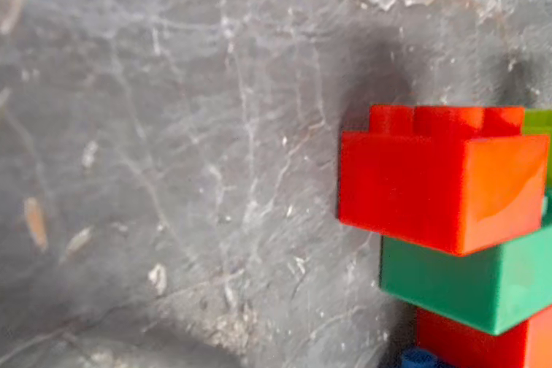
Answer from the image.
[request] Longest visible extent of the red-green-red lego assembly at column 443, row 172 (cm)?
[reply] 4.4 centimetres
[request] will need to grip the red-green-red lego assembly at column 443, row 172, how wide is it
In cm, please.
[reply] 2.8 centimetres
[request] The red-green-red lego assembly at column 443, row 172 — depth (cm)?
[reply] 9.2 centimetres
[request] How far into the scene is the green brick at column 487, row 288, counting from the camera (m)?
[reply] 0.105 metres
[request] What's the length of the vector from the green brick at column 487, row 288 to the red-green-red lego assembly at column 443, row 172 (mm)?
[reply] 29 millimetres
